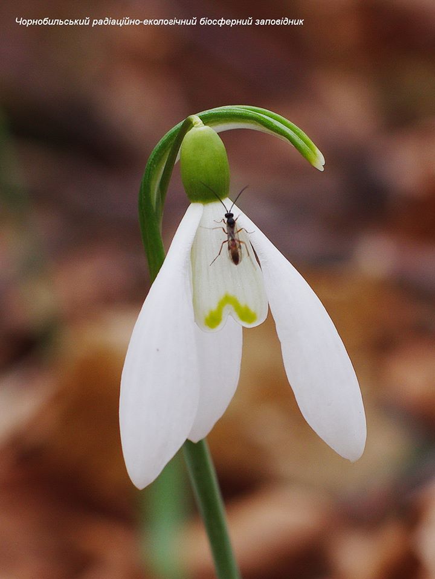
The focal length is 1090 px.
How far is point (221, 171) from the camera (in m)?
0.084
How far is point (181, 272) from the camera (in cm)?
8.3
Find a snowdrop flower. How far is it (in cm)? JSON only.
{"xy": [214, 322], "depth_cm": 8.7}
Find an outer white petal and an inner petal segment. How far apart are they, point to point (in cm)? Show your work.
Outer white petal: at (161, 365), depth ≈ 8.1 cm
Inner petal segment: at (225, 274), depth ≈ 8.7 cm
Gap in the image plane ≈ 0.8 cm
Depth gap = 8.7 − 8.1 = 0.6 cm
Total distance = √(gap in the image plane² + depth gap²) = √(0.8² + 0.6²) = 1.0 cm
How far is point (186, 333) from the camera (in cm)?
8.3
